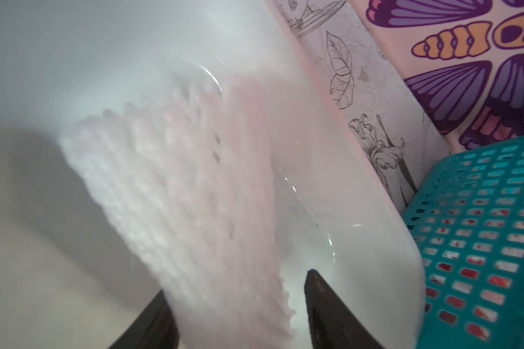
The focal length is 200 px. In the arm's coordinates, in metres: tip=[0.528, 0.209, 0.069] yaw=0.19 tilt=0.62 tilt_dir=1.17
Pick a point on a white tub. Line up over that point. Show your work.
White tub: pixel (349, 193)
Spot straight below the gripper: (220, 248)
Offset right in the picture ≈ 0.069 m
Offset up in the picture ≈ 0.040 m
Picture right, in the arm's axes = (cos(yaw), sin(yaw)) = (cos(0.19), sin(0.19)) = (0.982, 0.189)
Picture up, in the arm's axes = (-sin(yaw), cos(yaw)) = (-0.189, 0.982)
Move = offset right × picture right + offset up × picture up = 0.069 × (0.982, 0.189) + 0.040 × (-0.189, 0.982) = (0.060, 0.052) m
Target = tip + move = (0.528, 0.209) + (0.060, 0.052) = (0.588, 0.261) m
Distance to move = √(0.060² + 0.052²) = 0.079 m
Lined up before the move (within 0.02 m)? 0.079 ≥ 0.02, so no
